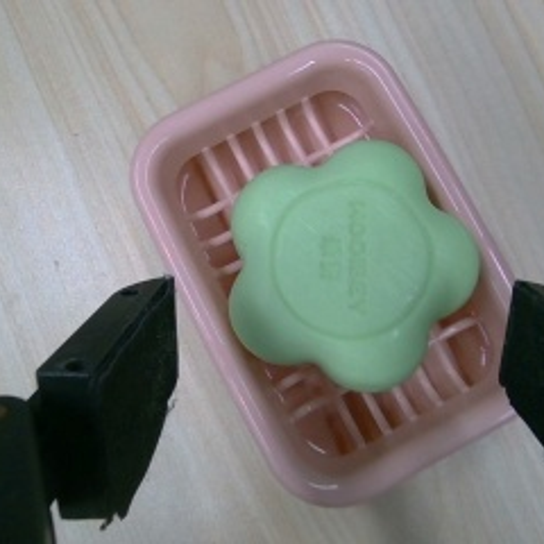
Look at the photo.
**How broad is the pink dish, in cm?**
About 8.4cm.

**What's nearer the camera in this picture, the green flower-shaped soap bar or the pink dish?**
The green flower-shaped soap bar.

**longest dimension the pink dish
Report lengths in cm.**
About 12.0cm.

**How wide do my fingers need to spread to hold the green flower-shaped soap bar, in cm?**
About 5.6cm.

